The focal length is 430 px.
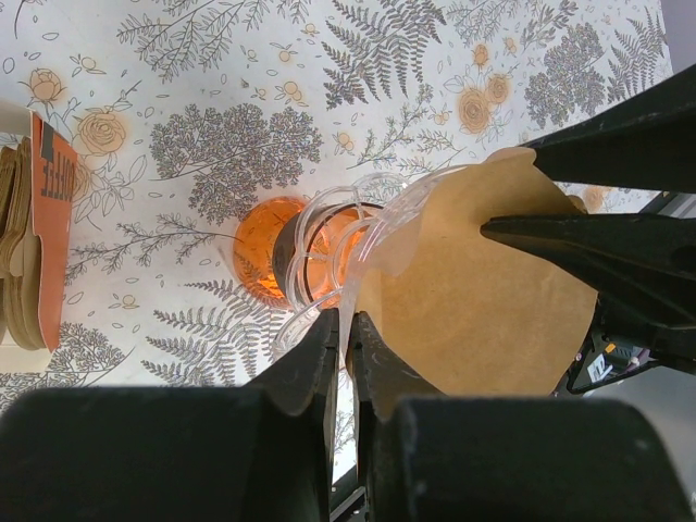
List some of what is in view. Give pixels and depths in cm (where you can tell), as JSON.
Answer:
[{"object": "filter", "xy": [479, 295], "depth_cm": 17.6}, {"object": "dripper", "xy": [310, 233]}]

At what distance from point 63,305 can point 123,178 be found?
0.307 feet

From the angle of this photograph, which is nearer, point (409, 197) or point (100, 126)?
point (409, 197)

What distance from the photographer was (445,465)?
3.6 centimetres

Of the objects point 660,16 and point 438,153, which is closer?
point 438,153

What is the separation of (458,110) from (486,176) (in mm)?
302

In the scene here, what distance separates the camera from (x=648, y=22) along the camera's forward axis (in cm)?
55.2

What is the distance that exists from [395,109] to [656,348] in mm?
408

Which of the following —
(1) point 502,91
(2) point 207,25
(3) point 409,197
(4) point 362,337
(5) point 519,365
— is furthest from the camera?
(1) point 502,91

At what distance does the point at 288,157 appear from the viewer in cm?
34.3

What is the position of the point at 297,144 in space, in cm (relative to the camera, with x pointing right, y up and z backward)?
(-4.3, 9.9, -34.6)

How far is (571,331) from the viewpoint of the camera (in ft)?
0.581

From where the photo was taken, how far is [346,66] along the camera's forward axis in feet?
1.178

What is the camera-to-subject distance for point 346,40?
35.7cm

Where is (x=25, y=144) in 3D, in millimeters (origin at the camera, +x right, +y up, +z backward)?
(-130, 49, -168)

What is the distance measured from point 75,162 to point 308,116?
172mm

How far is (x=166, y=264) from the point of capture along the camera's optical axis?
1.011 feet

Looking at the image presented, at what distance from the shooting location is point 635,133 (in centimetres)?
13.2
